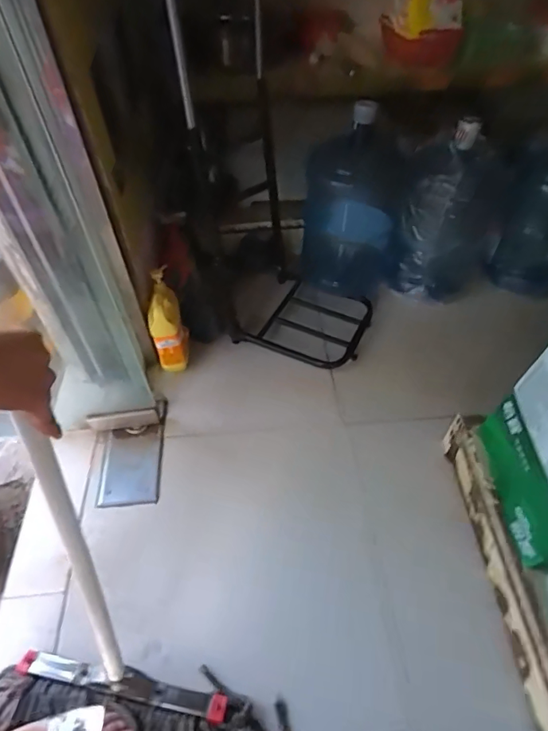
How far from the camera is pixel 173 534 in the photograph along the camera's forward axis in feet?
3.38

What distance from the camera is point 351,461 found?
1.09m

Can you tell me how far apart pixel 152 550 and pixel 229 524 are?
0.18 m

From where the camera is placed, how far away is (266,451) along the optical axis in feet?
3.70

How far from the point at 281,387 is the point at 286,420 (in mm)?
96

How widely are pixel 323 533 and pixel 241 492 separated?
0.712 feet

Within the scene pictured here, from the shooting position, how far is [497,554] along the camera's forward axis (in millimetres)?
845

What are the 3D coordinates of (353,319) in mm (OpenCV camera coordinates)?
(234, -134, 1324)

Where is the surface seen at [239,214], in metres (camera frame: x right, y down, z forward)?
(-0.107, -0.472, 1.402)

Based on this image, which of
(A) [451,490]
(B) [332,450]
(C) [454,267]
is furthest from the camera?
(C) [454,267]

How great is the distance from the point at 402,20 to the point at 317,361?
960mm

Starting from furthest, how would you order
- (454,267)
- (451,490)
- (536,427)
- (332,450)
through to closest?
(454,267)
(332,450)
(451,490)
(536,427)

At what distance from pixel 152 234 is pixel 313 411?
2.184ft

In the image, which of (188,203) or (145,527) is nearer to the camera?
(145,527)

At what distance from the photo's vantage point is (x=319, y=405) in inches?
45.73

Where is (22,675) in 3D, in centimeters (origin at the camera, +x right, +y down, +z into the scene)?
(-43.3, 53.1, 77.1)

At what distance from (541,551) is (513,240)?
2.920 ft

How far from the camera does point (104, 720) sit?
0.71 metres

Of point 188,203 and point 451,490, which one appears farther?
point 188,203

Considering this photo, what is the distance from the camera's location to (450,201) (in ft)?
3.75

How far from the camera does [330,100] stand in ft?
3.92

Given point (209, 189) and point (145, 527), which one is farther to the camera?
point (209, 189)

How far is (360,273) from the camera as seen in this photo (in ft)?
4.68
